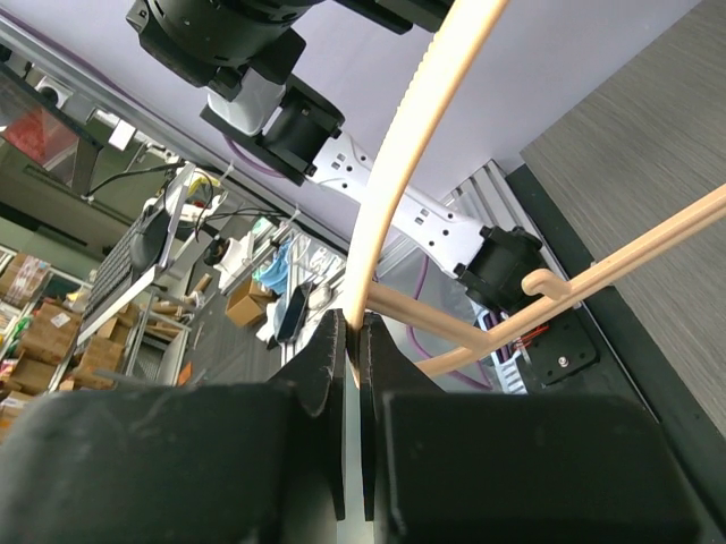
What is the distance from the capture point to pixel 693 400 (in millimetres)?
392

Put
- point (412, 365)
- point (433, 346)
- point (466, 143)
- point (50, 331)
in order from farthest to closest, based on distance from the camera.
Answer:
1. point (50, 331)
2. point (466, 143)
3. point (433, 346)
4. point (412, 365)

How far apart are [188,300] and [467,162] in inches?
175.94

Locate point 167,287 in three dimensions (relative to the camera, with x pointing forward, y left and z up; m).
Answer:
(4.639, 2.068, -0.166)

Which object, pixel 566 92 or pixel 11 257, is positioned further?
pixel 11 257

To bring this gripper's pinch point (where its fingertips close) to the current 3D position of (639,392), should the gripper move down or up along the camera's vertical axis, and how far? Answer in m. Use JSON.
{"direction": "down", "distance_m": 0.099}

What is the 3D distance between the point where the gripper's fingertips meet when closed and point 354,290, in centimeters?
2.7

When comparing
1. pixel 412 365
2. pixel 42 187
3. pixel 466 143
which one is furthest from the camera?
pixel 42 187

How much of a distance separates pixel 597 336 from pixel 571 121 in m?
0.352

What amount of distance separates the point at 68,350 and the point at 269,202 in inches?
146.33

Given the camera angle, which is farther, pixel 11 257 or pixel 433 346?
pixel 11 257

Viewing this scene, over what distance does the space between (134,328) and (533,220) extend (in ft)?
14.246

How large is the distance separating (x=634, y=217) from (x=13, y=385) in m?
4.139

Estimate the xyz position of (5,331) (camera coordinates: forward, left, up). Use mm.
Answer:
(3399, 2781, -465)

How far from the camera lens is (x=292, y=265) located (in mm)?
1112

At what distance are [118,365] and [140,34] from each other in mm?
4246

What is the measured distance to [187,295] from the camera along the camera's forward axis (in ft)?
15.613

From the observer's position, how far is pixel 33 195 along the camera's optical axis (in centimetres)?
456.2

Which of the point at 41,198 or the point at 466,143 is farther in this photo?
the point at 41,198

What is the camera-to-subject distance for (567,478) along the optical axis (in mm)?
31

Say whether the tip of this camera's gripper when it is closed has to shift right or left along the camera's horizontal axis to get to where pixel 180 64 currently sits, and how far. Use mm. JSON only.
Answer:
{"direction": "left", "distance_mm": 85}

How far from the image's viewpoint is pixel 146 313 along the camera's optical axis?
4201mm

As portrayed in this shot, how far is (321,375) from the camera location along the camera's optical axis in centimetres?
9.1

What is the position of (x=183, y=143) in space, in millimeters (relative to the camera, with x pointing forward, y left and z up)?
(671, 275, 195)

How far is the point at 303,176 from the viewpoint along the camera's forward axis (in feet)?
1.560

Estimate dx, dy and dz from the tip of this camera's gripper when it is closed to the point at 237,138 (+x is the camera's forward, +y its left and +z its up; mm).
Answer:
(303, 127, 154)

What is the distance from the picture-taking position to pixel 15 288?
3646mm
